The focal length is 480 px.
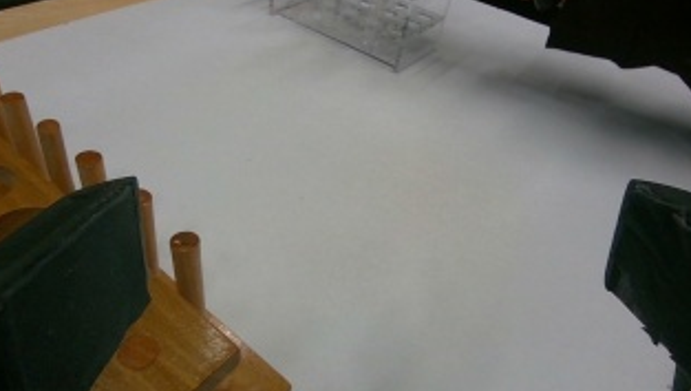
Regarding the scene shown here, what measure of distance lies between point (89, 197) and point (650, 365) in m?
0.272

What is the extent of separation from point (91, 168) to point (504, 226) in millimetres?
234

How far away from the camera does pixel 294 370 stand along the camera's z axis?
8.41 inches

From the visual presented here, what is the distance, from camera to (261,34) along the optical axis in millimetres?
443

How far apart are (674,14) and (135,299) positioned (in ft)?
1.358

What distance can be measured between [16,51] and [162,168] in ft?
0.608

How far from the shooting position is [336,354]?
0.729ft

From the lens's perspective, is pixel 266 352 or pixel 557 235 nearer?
pixel 266 352

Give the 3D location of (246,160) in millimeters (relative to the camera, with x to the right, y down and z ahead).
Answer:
(-65, -23, 312)

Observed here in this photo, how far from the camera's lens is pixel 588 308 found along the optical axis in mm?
268

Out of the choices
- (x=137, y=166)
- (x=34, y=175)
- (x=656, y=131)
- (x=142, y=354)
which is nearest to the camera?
(x=142, y=354)

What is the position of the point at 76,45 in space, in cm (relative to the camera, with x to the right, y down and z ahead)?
(-22.2, -12.4, 38.0)

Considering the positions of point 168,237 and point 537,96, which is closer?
point 168,237

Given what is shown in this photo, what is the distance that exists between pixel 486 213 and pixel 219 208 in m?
0.167

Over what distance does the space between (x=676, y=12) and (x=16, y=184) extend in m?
0.423

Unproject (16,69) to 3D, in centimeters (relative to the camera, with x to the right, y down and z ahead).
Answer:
(-24.6, -9.4, 34.3)

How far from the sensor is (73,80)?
0.344 metres

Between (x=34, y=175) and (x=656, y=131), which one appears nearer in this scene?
(x=34, y=175)

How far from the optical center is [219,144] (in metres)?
0.319

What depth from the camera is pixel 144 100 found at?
34.1 cm

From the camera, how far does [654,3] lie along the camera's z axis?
351 mm

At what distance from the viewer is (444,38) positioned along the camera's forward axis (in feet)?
1.648

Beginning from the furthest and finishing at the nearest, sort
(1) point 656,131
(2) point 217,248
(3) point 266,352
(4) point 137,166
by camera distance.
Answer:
(1) point 656,131 → (4) point 137,166 → (2) point 217,248 → (3) point 266,352
